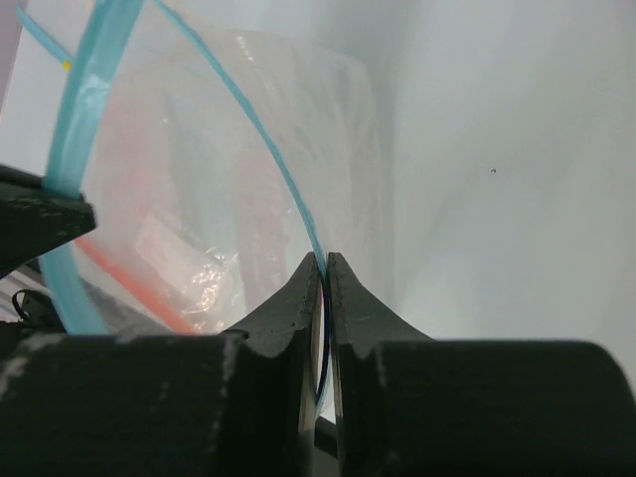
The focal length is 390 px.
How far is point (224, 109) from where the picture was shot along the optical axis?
0.424 meters

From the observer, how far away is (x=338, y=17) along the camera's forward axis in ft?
1.298

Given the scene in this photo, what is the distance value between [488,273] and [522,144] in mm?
121

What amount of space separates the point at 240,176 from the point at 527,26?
1.009 ft

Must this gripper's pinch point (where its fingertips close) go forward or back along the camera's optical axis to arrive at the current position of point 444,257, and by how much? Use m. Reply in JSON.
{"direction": "forward", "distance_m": 0.219}

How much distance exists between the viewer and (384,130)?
384 mm

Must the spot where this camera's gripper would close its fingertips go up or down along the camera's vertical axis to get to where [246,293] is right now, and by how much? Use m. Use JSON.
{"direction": "down", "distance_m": 0.040}

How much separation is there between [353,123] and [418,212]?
4.26 inches

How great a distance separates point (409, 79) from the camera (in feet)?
1.235

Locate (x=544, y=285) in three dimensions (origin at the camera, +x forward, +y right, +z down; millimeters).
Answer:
(345, 198, 40)

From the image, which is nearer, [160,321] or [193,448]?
[193,448]

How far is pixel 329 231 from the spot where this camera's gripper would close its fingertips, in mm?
244

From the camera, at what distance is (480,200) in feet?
1.180

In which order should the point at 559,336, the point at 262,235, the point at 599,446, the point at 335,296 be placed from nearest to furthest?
1. the point at 599,446
2. the point at 335,296
3. the point at 559,336
4. the point at 262,235

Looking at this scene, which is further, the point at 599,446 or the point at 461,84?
the point at 461,84

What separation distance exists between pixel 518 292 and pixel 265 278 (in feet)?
0.804

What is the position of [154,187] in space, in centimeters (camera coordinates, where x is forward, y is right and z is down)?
(45.1, -19.6, -6.2)

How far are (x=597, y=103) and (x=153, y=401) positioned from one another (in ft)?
1.358

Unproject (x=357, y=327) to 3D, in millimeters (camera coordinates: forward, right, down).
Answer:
(88, 8, 20)

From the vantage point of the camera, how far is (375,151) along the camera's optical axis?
1.245 ft

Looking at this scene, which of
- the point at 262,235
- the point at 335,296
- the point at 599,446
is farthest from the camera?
the point at 262,235

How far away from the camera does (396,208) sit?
38.1 centimetres

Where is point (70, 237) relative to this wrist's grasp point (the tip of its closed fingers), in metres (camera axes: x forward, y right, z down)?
(0.010, -0.104, -0.018)

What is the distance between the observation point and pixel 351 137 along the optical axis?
0.384 meters

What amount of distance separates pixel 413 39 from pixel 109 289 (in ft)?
1.458

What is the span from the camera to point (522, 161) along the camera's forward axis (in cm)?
35.0
